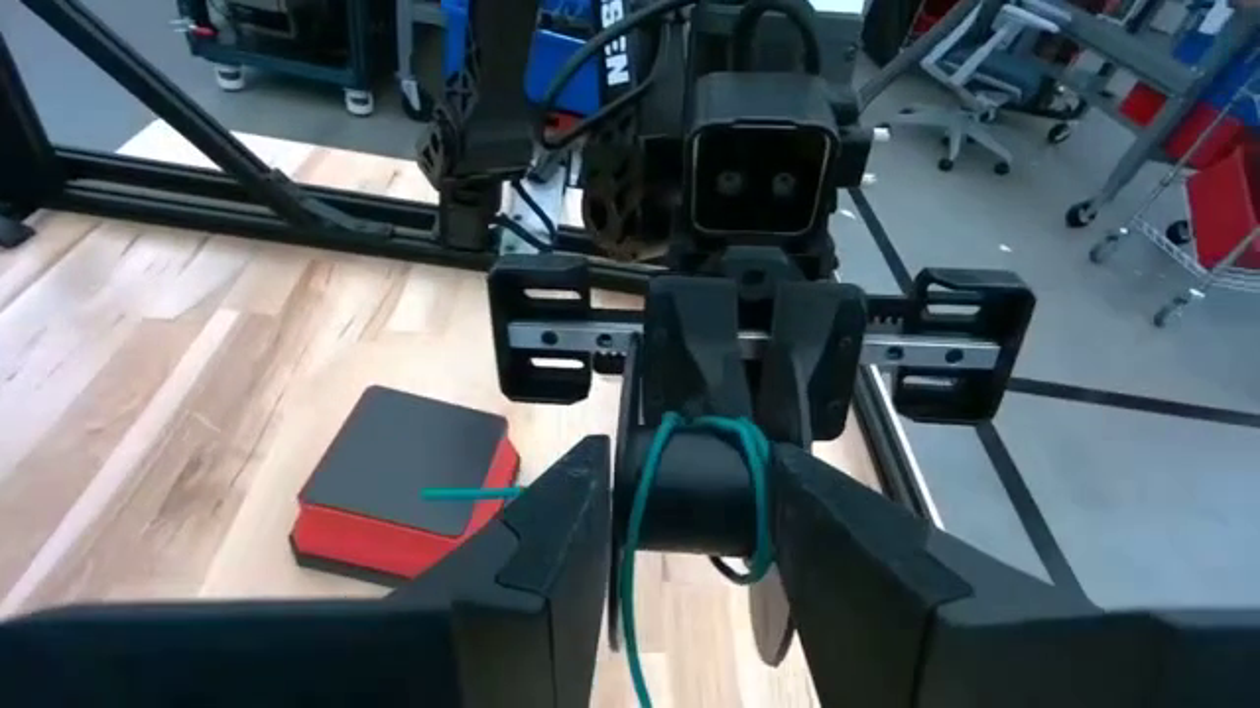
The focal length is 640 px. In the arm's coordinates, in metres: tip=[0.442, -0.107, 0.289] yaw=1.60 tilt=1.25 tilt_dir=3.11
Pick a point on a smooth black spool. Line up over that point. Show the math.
Smooth black spool: at (693, 490)
Where the gripper would land: (660, 551)
Offset right in the image: about 0.005 m
Offset up in the image: about 0.010 m
Image right, in the arm's axes = (cos(yaw), sin(yaw)) = (cos(1.60), sin(1.60)) = (-0.029, 1.000)
Image up, in the arm's axes = (-sin(yaw), cos(yaw)) = (-1.000, -0.029)
Move = offset right * image right + offset up * image up = 0.005 * (-0.029, 1.000) + 0.010 * (-1.000, -0.029) = (-0.010, 0.005) m
Goal = tip + move = (0.442, -0.107) + (-0.010, 0.005) = (0.432, -0.102) m
Length of the move = sqrt((-0.010)^2 + 0.005^2) = 0.011 m
Already lined up (within 0.02 m)? 0.011 < 0.02, so yes
